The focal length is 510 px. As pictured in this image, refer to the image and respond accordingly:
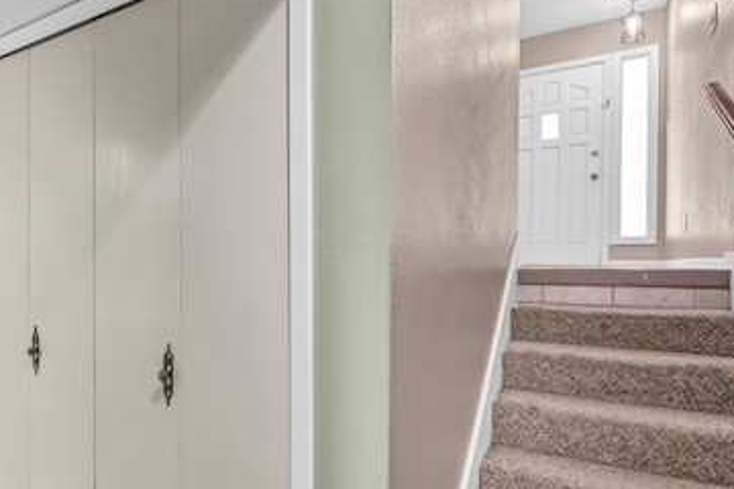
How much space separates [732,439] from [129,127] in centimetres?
220

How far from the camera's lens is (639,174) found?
4886 millimetres

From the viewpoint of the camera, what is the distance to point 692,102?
3785 mm

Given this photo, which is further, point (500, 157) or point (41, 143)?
point (500, 157)

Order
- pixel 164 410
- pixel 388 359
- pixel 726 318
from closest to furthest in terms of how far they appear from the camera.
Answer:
1. pixel 388 359
2. pixel 164 410
3. pixel 726 318

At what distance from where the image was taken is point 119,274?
1600 mm

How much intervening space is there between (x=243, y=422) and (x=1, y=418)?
132 centimetres

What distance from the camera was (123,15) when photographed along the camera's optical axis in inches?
64.8

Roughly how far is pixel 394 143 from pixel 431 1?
0.52 meters

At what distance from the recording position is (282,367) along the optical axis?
51.8 inches

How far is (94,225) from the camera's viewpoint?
1664 mm

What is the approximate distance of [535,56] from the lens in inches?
205

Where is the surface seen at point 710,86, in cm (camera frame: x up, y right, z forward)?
(67, 145, 260)

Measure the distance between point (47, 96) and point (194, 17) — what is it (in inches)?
30.6

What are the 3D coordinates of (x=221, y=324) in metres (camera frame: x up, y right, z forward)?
(-0.23, -0.43, 1.41)

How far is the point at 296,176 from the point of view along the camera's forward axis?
4.29 feet

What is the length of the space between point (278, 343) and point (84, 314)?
0.85 meters

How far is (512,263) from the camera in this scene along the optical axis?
2748 mm

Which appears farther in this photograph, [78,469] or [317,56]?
[78,469]

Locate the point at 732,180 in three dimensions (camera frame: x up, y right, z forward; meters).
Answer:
(0.29, 1.67, 2.81)

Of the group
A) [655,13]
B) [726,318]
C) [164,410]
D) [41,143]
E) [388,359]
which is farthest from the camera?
[655,13]

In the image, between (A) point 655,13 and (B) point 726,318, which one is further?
(A) point 655,13

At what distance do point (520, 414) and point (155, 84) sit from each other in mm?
1780
